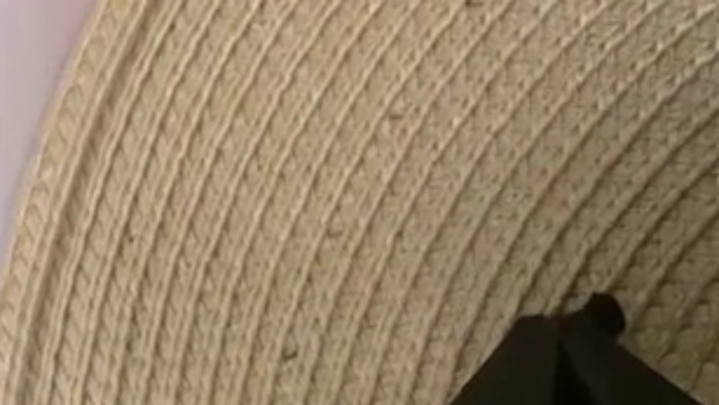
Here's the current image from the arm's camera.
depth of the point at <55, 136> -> 126 millimetres
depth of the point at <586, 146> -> 103 millimetres
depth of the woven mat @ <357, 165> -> 112 millimetres
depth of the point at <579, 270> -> 104 millimetres
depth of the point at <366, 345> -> 114 millimetres
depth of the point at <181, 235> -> 121 millimetres
